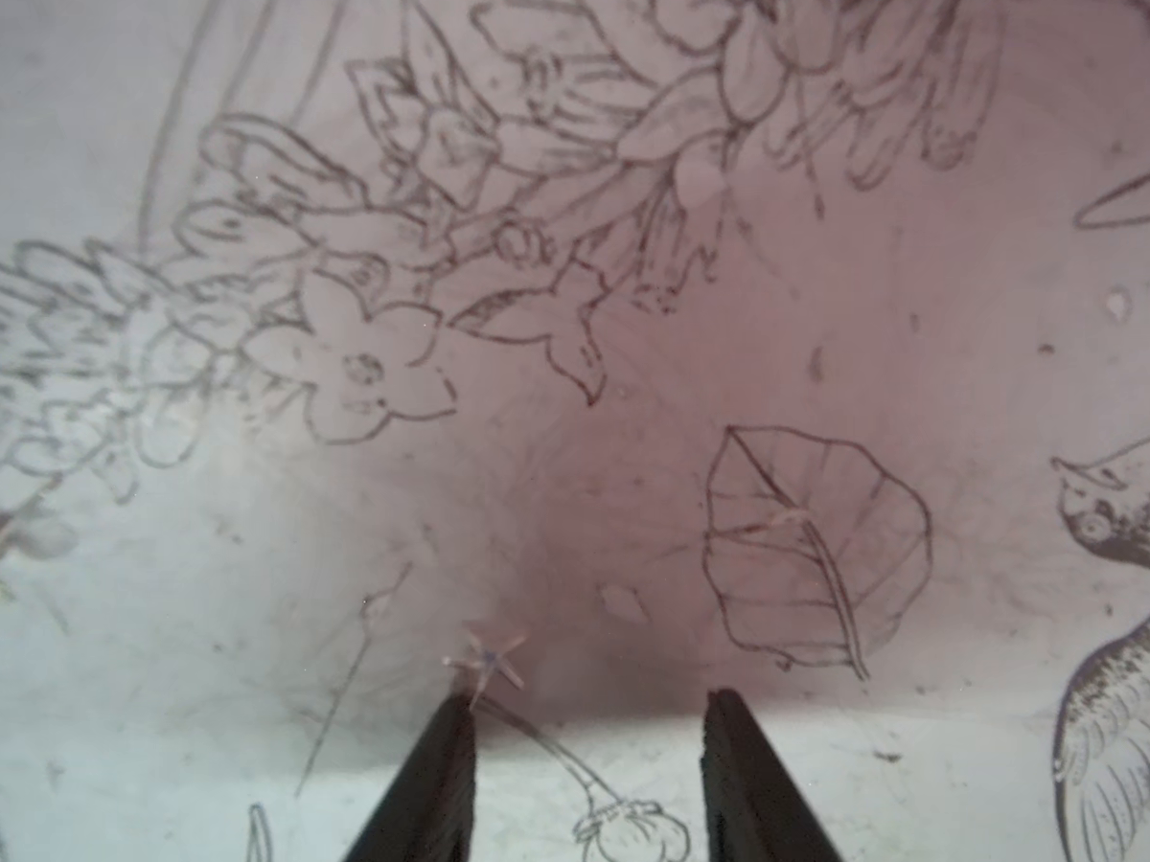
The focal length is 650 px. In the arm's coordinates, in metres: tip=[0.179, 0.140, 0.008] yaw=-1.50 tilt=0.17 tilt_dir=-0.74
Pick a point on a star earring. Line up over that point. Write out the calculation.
Star earring: at (491, 660)
Where the gripper would land: (592, 707)
Error right in the image ~ -0.014 m
Error up in the image ~ 0.011 m
Image right, in the arm's axes = (cos(yaw), sin(yaw)) = (cos(-1.50), sin(-1.50)) = (0.071, -0.997)
Image up, in the arm's axes = (-sin(yaw), cos(yaw)) = (0.997, 0.071)
Move = error right * image right + error up * image up = -0.014 * (0.071, -0.997) + 0.011 * (0.997, 0.071) = (0.010, 0.015) m
Target = tip + move = (0.179, 0.140) + (0.010, 0.015) = (0.189, 0.155) m
Distance to move = sqrt(0.010**2 + 0.015**2) = 0.018 m
Already lined up (within 0.02 m)? 0.018 < 0.02, so yes
